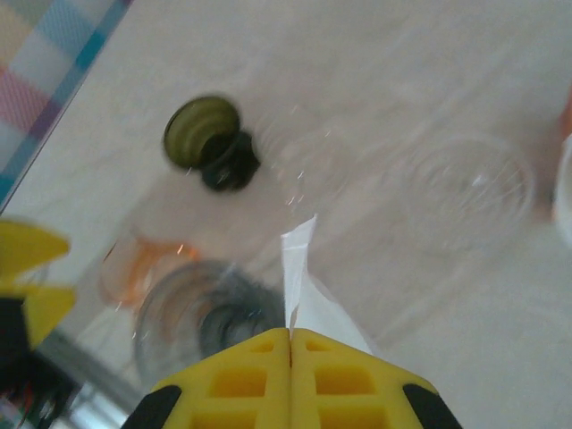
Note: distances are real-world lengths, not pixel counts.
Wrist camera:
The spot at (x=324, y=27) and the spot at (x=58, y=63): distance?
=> About 53.6 cm.
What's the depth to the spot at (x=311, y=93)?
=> 48.6 cm or so.
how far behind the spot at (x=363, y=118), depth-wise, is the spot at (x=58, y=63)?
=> Roughly 24.2 cm.
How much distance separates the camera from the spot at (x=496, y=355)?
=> I'd estimate 32.5 cm.
